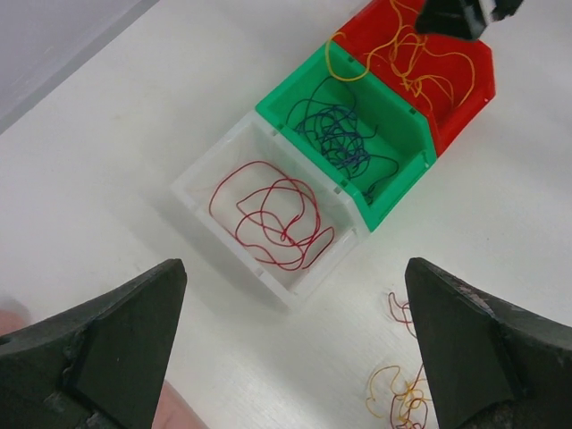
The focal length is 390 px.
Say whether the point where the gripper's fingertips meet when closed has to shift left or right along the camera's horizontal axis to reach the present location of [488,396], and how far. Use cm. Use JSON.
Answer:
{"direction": "right", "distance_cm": 4.2}

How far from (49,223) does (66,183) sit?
0.165 ft

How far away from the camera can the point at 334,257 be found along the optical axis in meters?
0.411

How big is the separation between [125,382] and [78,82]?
19.58 inches

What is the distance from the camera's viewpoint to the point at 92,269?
1.443 ft

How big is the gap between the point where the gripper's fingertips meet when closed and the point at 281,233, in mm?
303

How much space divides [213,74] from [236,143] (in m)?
0.143

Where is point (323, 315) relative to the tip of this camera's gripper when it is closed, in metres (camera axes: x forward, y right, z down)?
(0.284, 0.039, 0.094)

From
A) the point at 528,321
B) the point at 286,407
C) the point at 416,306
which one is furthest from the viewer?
the point at 286,407

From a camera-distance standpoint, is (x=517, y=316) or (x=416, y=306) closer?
(x=517, y=316)

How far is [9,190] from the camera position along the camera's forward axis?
459 millimetres

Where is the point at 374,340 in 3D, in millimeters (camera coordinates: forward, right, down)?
(428, 100, 142)

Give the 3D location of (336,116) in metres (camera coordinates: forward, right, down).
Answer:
(0.478, 0.063, -0.121)

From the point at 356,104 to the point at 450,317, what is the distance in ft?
1.292

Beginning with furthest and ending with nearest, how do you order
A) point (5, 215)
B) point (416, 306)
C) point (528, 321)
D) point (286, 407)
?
point (5, 215)
point (286, 407)
point (416, 306)
point (528, 321)

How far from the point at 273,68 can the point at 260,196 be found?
0.569 feet

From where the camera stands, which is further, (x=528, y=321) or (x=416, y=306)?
(x=416, y=306)

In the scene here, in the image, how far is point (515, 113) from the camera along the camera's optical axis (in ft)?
1.624

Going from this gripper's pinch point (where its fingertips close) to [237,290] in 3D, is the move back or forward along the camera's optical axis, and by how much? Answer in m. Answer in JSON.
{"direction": "forward", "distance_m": 0.288}

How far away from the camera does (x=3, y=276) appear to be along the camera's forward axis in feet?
1.430

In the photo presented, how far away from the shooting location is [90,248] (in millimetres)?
445

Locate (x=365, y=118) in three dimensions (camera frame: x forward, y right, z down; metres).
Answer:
(0.468, 0.098, -0.117)

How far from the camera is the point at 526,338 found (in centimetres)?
7.1

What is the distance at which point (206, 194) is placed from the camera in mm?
457

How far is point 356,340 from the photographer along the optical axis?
42.8 centimetres

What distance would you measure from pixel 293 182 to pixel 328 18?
0.242 m
